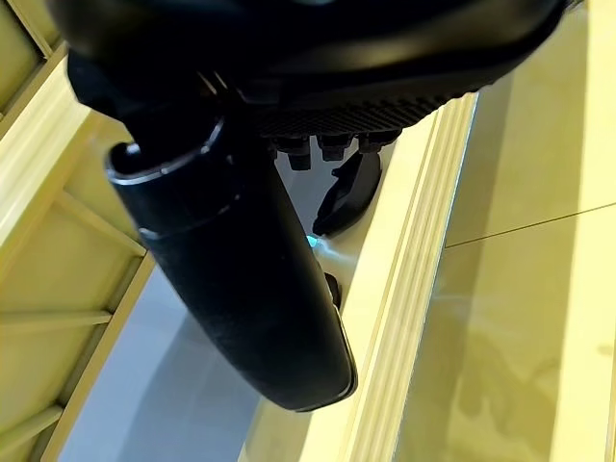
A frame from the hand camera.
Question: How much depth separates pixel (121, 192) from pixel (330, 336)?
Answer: Pixel (330, 336) is farther by 2.2 cm.

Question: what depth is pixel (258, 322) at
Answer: Its depth is about 6.3 cm.

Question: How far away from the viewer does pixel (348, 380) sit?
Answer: Maybe 8.4 cm.

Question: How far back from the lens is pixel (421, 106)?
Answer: The depth is 5.8 cm.

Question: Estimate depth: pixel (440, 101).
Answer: Depth: 5.7 cm.

